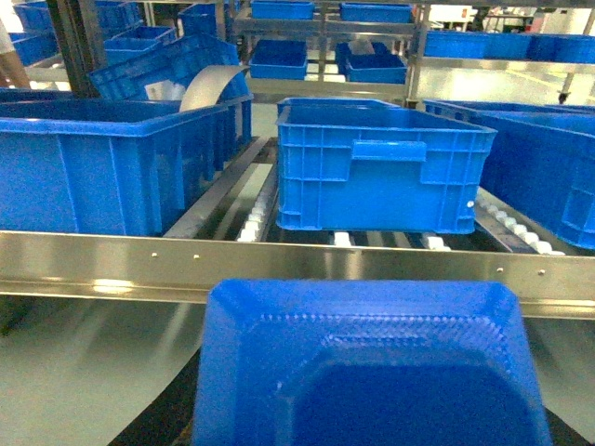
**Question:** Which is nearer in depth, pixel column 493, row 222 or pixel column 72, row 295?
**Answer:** Pixel column 72, row 295.

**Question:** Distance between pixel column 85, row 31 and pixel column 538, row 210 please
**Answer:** 1240 millimeters.

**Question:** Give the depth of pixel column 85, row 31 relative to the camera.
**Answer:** 1063 millimeters.

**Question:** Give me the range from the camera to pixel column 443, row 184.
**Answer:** 560 millimeters.

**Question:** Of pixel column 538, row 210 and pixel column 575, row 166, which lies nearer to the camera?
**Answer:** Pixel column 575, row 166.

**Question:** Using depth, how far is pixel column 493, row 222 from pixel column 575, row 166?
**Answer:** 142 millimeters.

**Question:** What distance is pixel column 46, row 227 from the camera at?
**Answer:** 515 millimeters.

